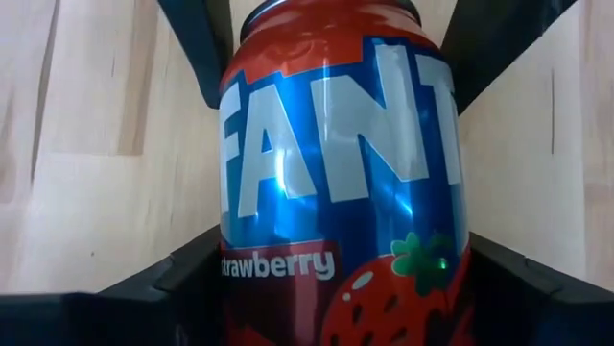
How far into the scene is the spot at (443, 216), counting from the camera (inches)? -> about 2.6 inches
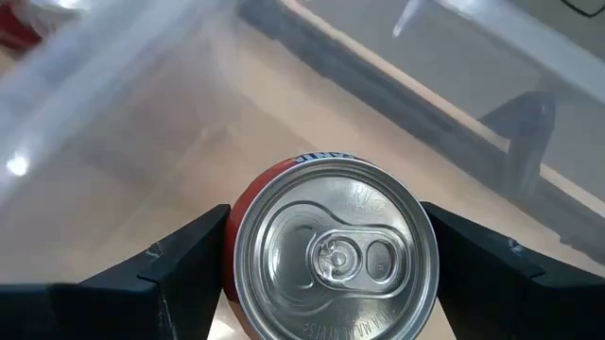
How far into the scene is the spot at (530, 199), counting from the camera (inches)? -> about 9.0 inches
